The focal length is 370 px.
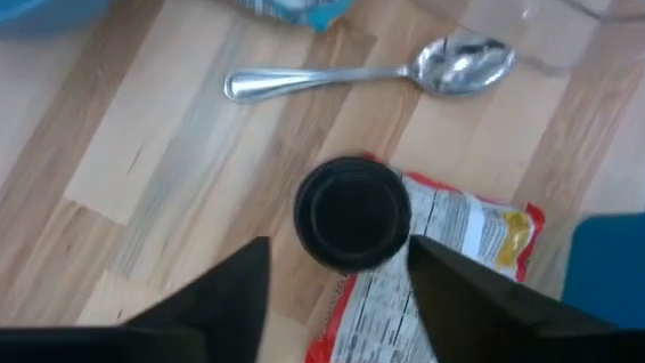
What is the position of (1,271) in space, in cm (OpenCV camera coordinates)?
(-20.5, 5.7, 22.6)

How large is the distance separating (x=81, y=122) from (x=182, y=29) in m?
0.09

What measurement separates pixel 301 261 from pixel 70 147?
6.55 inches

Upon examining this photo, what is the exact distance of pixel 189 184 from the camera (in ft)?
0.78

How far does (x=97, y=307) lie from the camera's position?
0.23 meters

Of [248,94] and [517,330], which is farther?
[248,94]

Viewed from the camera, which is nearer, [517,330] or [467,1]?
[517,330]

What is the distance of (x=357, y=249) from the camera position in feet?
0.46

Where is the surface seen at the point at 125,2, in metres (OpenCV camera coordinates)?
(-0.127, -0.115, 0.234)

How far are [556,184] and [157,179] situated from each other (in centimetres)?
27.2

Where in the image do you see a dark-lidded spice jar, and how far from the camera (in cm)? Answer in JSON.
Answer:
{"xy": [352, 216], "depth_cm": 14.0}

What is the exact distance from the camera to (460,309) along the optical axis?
0.08 meters

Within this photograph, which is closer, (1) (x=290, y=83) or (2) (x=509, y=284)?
(2) (x=509, y=284)

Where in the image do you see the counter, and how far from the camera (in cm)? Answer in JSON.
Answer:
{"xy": [115, 175], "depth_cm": 23.4}

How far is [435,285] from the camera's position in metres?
0.09

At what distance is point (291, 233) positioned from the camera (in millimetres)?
244

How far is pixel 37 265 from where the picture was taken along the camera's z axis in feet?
0.75

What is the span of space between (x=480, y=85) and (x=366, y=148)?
0.08m

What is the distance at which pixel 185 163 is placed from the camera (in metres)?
0.24

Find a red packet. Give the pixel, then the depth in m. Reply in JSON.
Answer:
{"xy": [384, 313], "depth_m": 0.208}
